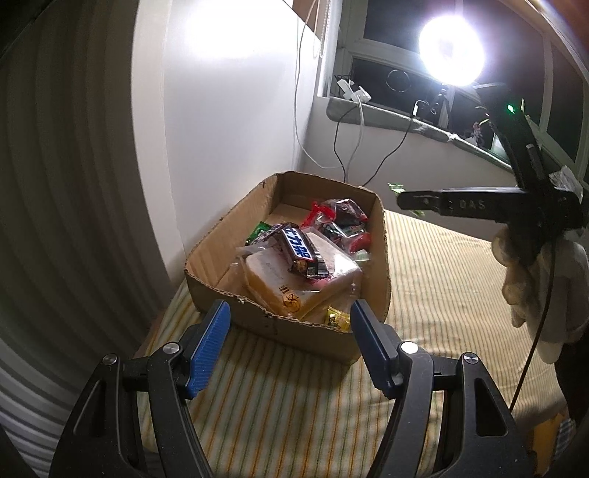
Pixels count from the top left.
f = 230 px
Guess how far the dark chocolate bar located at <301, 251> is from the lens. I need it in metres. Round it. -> approx. 0.21 metres
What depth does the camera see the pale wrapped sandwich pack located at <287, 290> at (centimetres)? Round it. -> approx. 19 centimetres
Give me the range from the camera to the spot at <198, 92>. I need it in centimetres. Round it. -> approx. 18 centimetres
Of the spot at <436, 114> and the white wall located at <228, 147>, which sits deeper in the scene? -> the spot at <436, 114>
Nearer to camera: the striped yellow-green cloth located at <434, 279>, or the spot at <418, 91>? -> the striped yellow-green cloth located at <434, 279>
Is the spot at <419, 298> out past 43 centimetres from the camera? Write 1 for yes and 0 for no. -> 0
